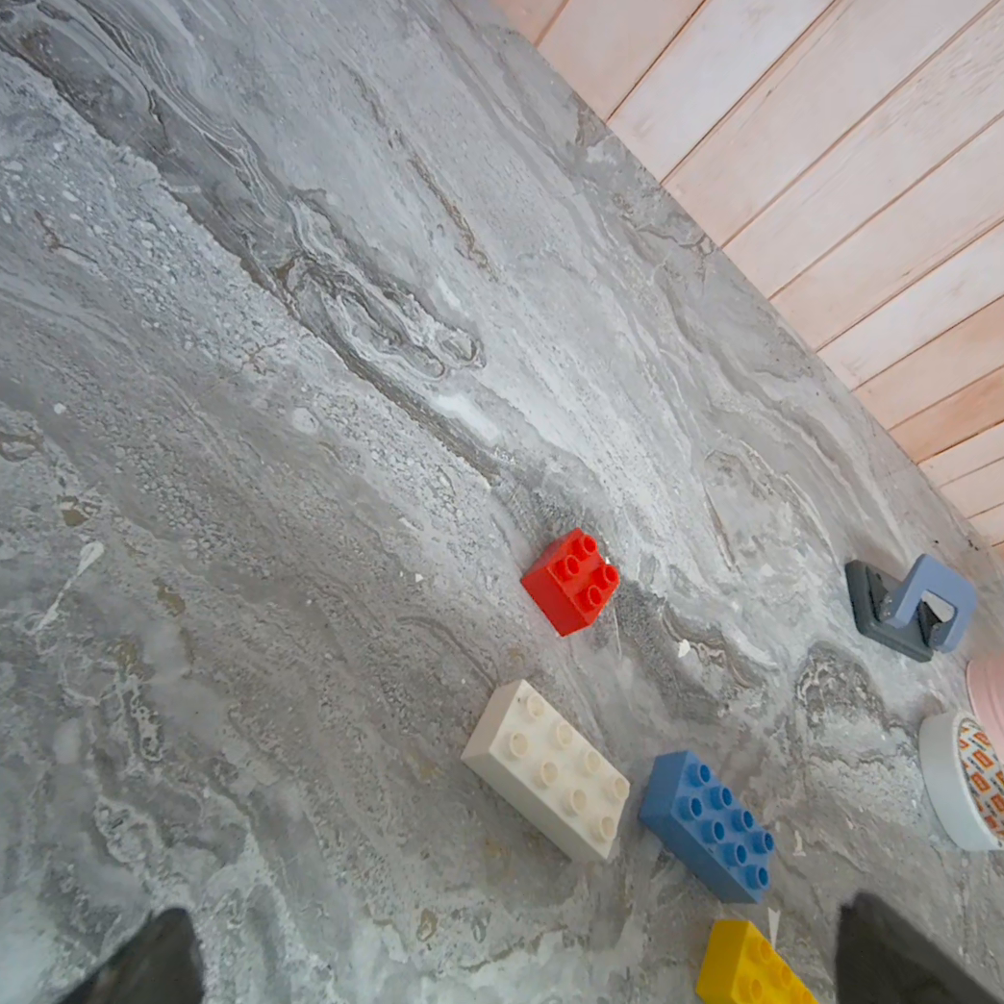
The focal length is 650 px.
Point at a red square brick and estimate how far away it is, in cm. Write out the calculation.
Position in the image: (571, 582)
Edge pixels: (548, 548), (598, 617)
Span in pixels = sqrt((598 - 548)^2 + (617 - 548)^2) = 85 px
Physical span ≈ 3.5 cm
Depth = focal length * physical span / span in pixels = 650 * 3.5 / 85 = 26.8 cm
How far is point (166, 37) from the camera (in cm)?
26.6
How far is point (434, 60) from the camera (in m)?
0.380
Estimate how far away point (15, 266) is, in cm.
20.1
